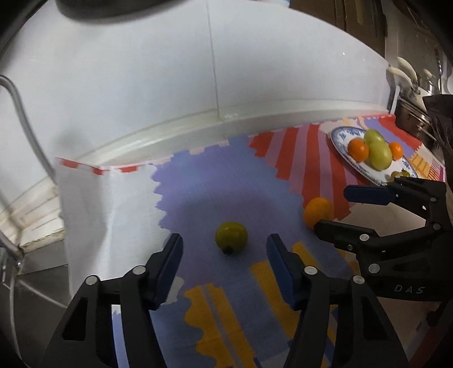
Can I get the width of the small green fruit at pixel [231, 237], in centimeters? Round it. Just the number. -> 3
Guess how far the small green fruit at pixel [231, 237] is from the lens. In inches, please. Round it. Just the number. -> 5
